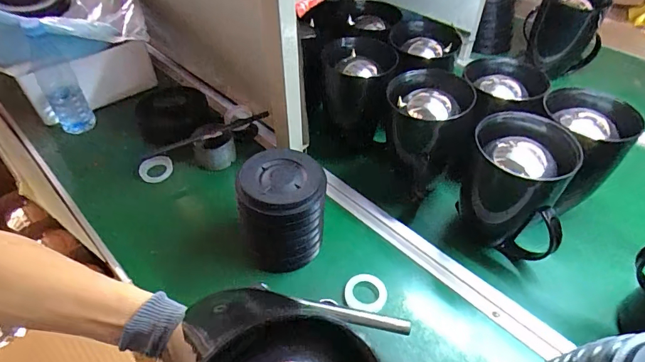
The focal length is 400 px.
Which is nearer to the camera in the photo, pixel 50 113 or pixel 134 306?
pixel 134 306

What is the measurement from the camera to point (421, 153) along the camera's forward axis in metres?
0.677

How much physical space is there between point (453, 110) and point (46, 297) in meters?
0.551

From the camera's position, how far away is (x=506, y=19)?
1.031 metres

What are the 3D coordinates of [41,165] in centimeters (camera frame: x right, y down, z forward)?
(-52.6, -2.9, 75.6)

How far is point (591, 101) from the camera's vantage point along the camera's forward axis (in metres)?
0.632

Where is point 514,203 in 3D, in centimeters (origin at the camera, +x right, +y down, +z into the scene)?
(26.7, 3.2, 56.3)

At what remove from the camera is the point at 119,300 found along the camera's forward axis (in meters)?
0.381

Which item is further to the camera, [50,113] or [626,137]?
[50,113]

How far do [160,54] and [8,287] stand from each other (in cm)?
77.5

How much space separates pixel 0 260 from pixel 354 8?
74.2 cm

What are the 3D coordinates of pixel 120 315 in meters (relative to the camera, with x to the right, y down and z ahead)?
(-0.187, 0.125, 0.374)

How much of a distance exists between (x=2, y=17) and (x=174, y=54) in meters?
0.330

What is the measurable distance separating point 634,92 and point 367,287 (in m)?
0.851

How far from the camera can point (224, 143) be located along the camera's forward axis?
28.90 inches

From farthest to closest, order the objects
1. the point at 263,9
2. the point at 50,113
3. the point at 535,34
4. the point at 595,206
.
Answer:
the point at 535,34 → the point at 50,113 → the point at 595,206 → the point at 263,9

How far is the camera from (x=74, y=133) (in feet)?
2.798

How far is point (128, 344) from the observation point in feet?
1.247

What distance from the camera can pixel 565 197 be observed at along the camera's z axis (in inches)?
24.73

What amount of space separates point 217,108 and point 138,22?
216 mm

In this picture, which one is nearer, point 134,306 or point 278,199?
point 134,306

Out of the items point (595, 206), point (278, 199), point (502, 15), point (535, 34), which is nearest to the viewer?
point (278, 199)

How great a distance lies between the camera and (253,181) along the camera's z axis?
0.540 metres
